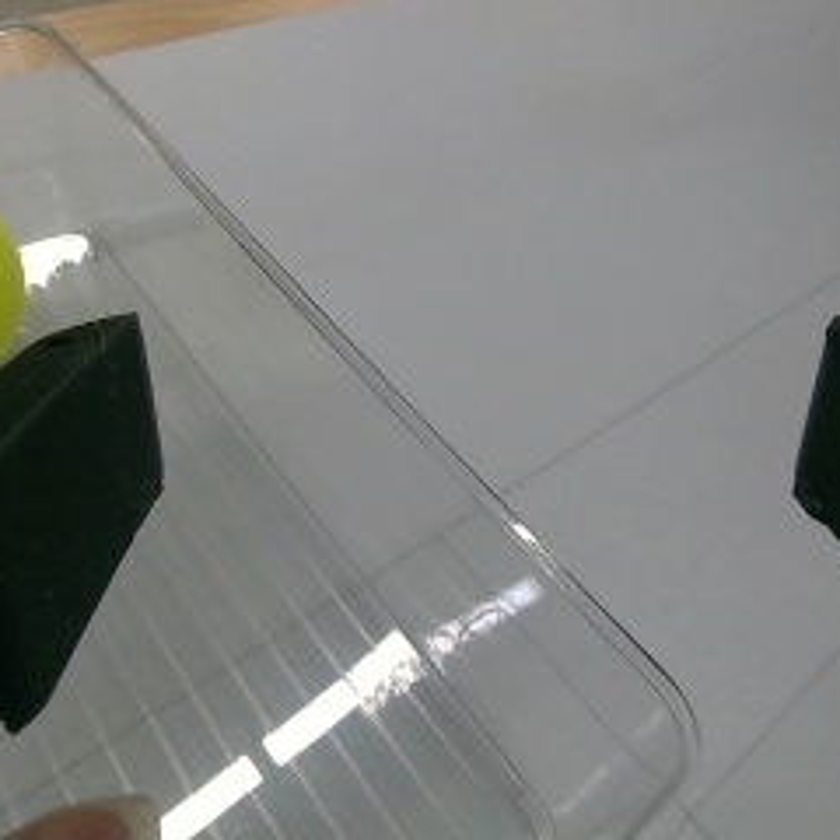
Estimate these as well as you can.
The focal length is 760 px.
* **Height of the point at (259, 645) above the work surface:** 0.0 cm.
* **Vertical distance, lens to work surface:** 18.3 cm.
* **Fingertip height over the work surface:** 10.4 cm.
